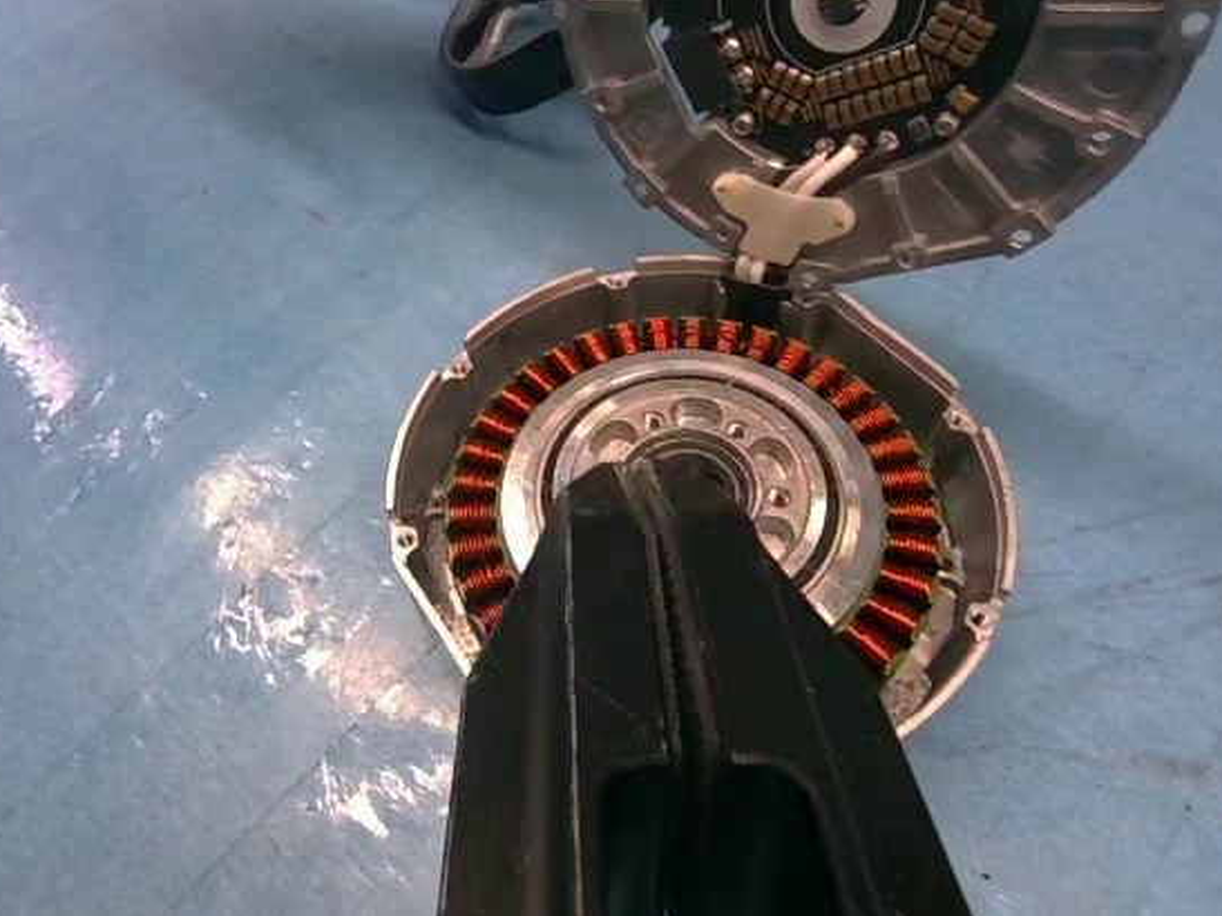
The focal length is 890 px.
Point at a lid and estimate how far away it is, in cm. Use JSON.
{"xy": [943, 43], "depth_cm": 13.4}
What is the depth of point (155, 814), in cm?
15.5
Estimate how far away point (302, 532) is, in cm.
18.4
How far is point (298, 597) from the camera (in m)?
0.176
